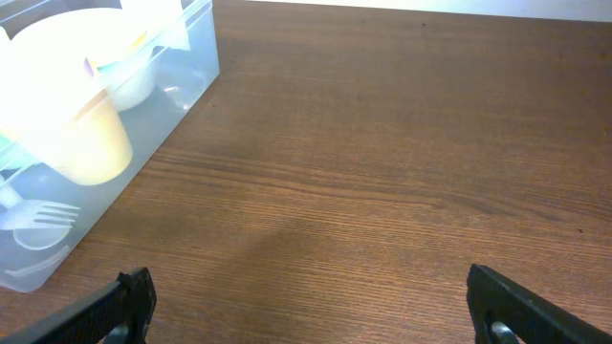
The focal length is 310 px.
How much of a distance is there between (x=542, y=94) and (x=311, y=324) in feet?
1.269

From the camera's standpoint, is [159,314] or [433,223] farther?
[433,223]

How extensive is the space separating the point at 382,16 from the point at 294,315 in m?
0.494

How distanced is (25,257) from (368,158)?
273 mm

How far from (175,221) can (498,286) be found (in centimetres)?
23.1

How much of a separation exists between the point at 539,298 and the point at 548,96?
15.95 inches

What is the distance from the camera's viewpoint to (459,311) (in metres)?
0.207

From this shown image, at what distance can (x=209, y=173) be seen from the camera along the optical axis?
0.935 ft

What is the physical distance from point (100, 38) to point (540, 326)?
0.397 meters

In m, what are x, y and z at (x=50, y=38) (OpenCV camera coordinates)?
(-0.256, -0.134, 0.311)

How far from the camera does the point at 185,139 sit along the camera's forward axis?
1.030ft

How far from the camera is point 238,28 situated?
1.590ft

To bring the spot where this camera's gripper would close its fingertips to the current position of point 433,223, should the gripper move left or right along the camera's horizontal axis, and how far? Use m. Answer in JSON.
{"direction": "right", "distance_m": 0.107}

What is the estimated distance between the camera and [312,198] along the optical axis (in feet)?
0.879

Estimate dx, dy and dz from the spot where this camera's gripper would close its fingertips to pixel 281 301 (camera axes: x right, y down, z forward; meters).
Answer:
(-0.014, 0.054, 0.116)

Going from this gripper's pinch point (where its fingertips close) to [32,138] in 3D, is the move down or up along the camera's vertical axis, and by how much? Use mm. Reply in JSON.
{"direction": "up", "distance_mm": 54}

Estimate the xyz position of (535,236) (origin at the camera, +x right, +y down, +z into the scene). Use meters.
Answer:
(0.185, 0.053, 0.245)

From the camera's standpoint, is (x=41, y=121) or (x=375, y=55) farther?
(x=375, y=55)

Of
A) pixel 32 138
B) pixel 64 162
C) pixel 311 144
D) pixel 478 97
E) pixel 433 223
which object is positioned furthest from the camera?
pixel 478 97

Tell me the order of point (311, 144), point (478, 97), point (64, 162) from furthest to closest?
point (478, 97) → point (311, 144) → point (64, 162)

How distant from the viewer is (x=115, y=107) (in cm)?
23.5

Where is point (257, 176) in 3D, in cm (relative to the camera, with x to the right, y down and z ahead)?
(-4.2, 0.5, 28.4)

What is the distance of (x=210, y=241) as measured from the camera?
0.240m

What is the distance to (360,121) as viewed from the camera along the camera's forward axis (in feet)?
1.103

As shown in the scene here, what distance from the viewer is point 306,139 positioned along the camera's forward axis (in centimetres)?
31.7

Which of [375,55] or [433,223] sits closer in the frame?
[433,223]

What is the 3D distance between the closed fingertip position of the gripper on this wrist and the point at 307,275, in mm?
134
